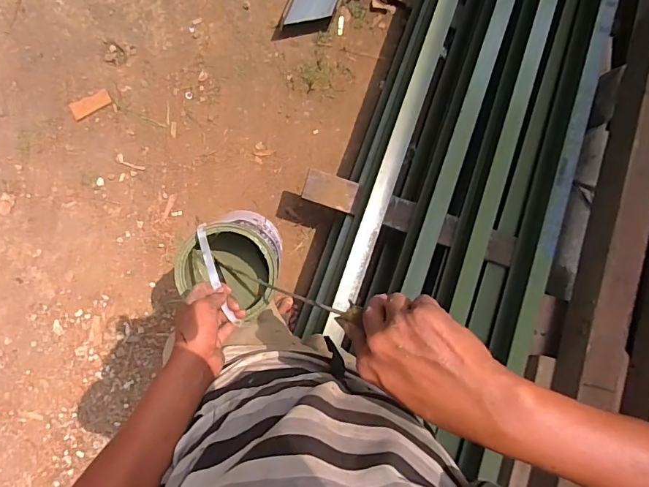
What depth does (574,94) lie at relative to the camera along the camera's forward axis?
1.315m

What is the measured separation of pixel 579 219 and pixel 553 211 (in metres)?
0.291

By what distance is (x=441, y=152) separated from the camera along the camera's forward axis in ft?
4.095

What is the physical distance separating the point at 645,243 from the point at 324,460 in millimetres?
1235

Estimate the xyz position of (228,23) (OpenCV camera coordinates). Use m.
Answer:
(-0.332, -0.753, 1.444)

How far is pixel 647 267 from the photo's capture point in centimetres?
122.6

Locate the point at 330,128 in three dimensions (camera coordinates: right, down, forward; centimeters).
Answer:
(1.6, -38.9, 146.0)

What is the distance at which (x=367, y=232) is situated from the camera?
1.118 m

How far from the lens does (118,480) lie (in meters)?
0.387

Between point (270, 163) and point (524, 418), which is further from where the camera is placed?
point (270, 163)

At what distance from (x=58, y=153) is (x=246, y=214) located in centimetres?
85.8

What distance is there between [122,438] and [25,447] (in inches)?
42.47

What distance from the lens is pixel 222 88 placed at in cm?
140.9

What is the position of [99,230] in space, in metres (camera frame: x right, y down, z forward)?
(-0.699, -0.040, 1.271)

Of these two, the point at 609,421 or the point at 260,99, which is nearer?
the point at 609,421

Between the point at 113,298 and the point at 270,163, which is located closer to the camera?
the point at 113,298

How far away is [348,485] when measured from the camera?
26.4 cm

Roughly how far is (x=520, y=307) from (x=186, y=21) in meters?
1.369

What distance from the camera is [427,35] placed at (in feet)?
3.925

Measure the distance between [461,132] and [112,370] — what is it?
120.9 centimetres

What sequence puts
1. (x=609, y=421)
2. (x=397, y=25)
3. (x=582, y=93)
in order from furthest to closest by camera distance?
(x=397, y=25) > (x=582, y=93) > (x=609, y=421)

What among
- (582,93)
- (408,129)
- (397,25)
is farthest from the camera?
(397,25)

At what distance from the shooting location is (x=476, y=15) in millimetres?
1437
